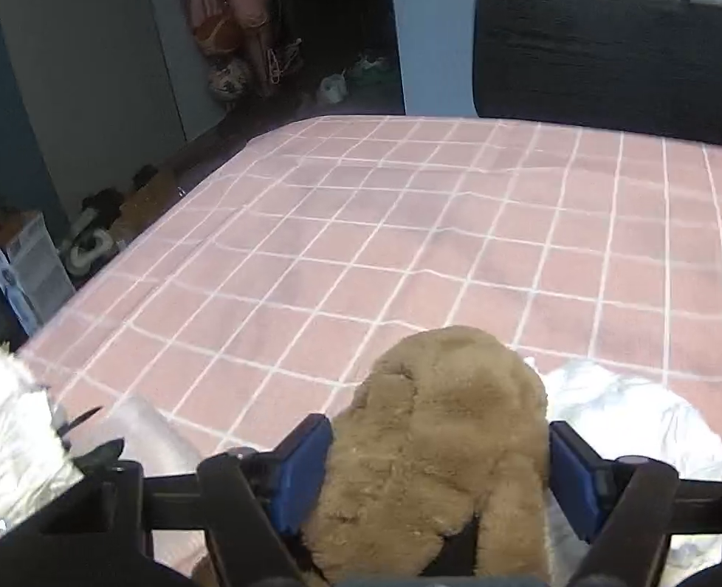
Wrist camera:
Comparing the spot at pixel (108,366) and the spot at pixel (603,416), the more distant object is the spot at pixel (108,366).
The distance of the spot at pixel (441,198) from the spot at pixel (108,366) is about 25.4 centimetres.
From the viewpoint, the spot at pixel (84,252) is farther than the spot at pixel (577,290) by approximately 155.5 centimetres.
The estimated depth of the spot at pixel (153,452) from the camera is 25.2 centimetres.
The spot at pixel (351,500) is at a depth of 11.9 centimetres.
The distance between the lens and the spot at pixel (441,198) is 39.4 centimetres.
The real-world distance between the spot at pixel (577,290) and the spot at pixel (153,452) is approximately 24.1 centimetres.
